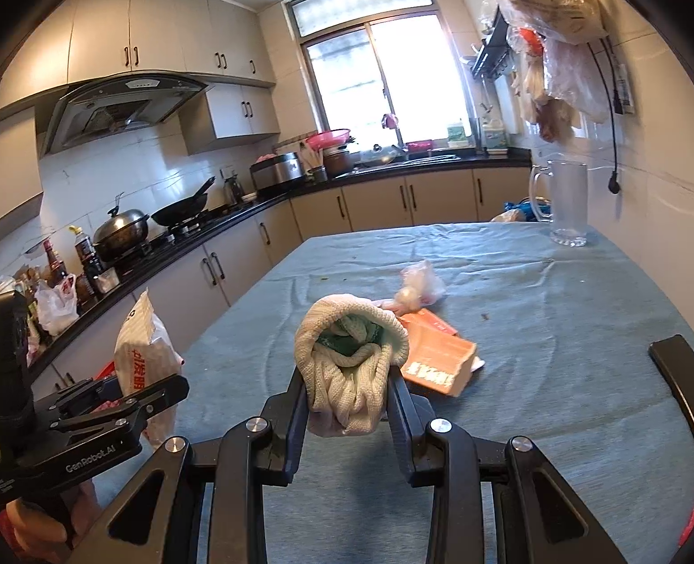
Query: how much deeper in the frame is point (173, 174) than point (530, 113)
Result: 684 mm
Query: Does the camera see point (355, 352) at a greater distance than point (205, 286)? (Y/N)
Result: N
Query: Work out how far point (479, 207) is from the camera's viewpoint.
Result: 1306 mm
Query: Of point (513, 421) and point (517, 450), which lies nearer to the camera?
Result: point (517, 450)
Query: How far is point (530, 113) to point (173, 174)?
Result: 1894 mm
